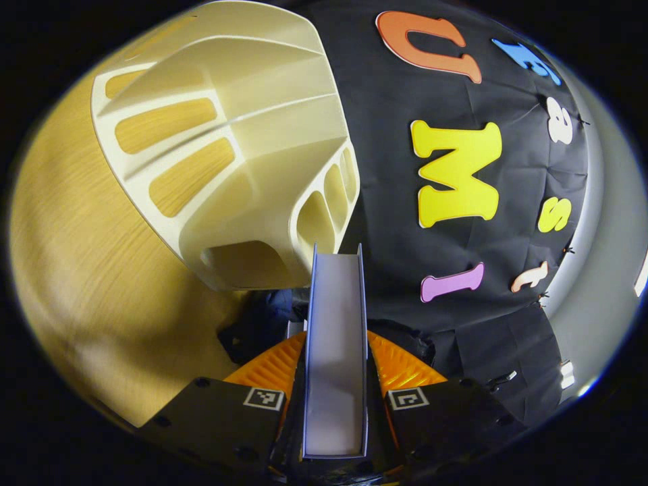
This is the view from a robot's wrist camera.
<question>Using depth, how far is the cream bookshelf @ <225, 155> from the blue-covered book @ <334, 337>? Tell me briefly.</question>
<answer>11.5 inches</answer>
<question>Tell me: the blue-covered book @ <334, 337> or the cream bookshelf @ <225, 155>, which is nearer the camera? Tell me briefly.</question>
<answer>I'd say the blue-covered book.</answer>
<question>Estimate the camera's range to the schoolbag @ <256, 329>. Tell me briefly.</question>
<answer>Roughly 9.3 inches from the viewpoint.</answer>
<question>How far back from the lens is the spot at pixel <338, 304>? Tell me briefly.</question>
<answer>Around 4.7 inches.</answer>
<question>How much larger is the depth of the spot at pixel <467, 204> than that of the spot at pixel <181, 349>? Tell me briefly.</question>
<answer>15.1 inches, approximately.</answer>
